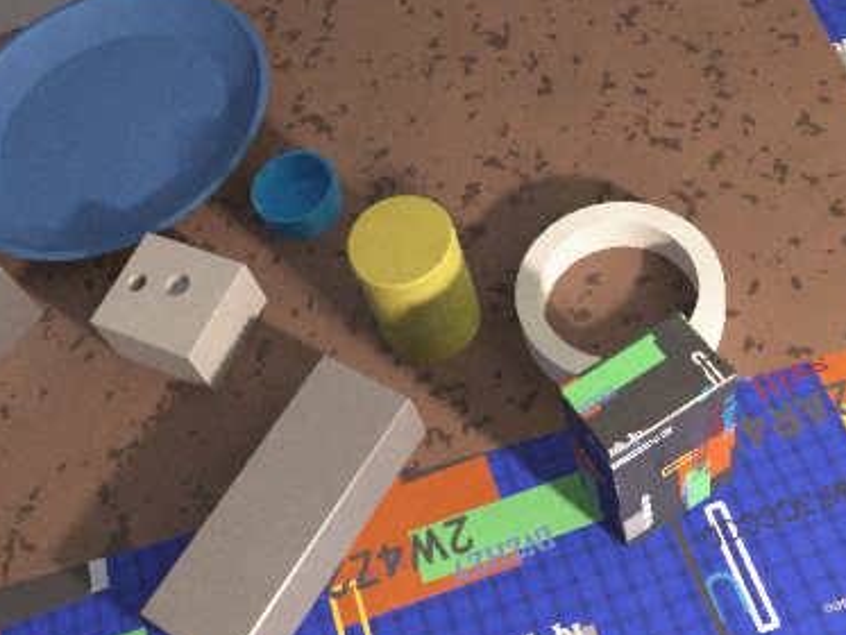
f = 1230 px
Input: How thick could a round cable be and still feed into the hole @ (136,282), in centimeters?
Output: 1.1 cm
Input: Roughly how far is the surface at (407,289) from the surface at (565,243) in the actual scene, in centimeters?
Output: 9.9 cm
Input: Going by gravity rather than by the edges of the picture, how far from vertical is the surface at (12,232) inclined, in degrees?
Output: 59°
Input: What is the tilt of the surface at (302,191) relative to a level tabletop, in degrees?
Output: 2°
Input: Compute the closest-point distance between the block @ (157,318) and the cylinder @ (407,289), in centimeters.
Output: 6.6 cm
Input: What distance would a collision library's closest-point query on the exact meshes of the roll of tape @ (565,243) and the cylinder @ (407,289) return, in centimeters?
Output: 2.1 cm
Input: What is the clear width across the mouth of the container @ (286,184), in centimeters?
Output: 4.2 cm
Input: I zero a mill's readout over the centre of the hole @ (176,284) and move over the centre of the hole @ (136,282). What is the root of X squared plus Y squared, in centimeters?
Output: 2.3 cm
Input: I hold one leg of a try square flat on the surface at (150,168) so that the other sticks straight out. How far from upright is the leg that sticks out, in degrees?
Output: 0°
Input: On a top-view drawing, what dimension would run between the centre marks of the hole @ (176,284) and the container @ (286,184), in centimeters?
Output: 8.4 cm
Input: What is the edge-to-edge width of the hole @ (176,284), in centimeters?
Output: 1.3 cm
